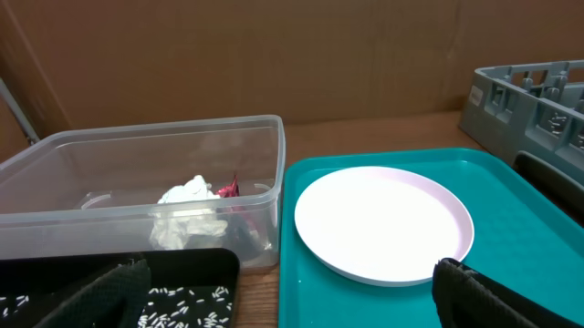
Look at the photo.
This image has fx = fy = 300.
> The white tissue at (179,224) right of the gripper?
No.
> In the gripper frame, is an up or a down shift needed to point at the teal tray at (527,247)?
Down.
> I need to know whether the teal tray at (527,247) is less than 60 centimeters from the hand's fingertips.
Yes.
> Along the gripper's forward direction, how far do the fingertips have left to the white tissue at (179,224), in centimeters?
About 13.3 centimeters.
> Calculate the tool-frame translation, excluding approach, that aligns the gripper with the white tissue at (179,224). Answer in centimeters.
Left: 9.6 centimeters, then down: 8.4 centimeters.
